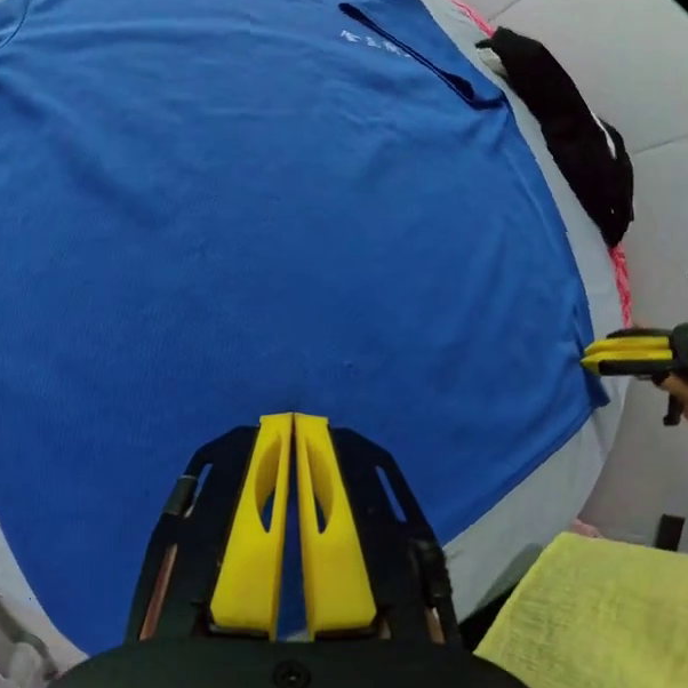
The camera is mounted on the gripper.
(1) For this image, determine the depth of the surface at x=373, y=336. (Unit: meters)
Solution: 0.220 meters.
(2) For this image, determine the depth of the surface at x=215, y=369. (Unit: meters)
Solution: 0.168 meters.
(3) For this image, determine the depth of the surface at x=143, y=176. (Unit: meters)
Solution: 0.165 meters.
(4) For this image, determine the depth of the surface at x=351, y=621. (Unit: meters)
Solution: 0.050 meters.
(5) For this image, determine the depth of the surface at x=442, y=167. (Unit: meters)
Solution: 0.294 meters.
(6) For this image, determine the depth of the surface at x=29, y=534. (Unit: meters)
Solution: 0.097 meters.
